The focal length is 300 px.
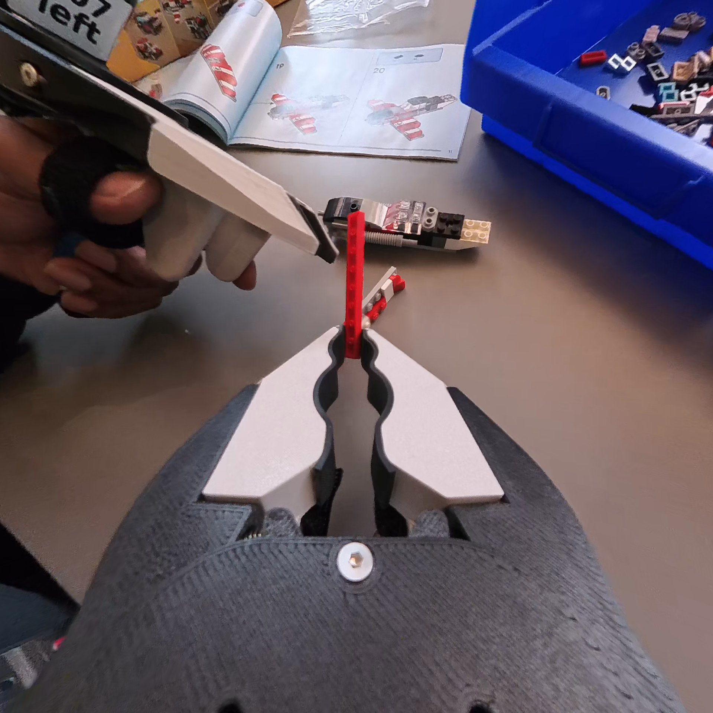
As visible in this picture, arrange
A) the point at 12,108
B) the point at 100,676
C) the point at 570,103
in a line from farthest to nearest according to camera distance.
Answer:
the point at 570,103 → the point at 12,108 → the point at 100,676

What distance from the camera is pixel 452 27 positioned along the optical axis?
26.5 centimetres

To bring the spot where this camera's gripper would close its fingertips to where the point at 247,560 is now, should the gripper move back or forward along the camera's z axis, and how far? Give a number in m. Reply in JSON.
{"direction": "back", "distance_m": 0.103}

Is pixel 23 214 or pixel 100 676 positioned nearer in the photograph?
pixel 100 676

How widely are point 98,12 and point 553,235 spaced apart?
0.261 metres

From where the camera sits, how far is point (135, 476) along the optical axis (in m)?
0.178

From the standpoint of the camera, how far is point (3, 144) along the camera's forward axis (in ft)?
0.386

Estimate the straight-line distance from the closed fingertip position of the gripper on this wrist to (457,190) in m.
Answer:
0.136

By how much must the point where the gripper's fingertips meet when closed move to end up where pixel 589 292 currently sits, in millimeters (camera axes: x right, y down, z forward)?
(134, -22, 17)

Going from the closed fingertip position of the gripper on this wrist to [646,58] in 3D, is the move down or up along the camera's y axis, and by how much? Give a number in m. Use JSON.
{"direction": "up", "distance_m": 0.197}

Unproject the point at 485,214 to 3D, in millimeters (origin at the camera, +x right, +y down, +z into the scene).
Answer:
(86, -95, 199)

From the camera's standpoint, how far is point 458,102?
0.766 ft

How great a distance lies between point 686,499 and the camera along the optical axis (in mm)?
133

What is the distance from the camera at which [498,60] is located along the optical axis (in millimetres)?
169

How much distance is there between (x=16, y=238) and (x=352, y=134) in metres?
0.225

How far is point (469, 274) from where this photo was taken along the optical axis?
0.612ft

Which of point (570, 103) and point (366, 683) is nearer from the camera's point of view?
point (366, 683)

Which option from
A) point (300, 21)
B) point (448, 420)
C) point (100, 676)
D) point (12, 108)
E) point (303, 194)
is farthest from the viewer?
point (300, 21)

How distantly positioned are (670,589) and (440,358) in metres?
0.135

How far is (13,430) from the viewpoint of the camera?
0.203 m

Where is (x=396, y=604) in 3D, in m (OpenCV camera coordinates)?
(0.006, 0.038, 0.046)

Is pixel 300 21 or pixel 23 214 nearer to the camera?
pixel 23 214

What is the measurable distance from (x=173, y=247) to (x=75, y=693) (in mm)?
132

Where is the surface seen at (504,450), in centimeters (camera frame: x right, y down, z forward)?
(3.7, 2.4, 7.6)

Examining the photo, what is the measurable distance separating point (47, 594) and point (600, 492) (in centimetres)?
30.1

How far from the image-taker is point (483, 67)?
0.564ft

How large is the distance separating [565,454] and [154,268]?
0.691ft
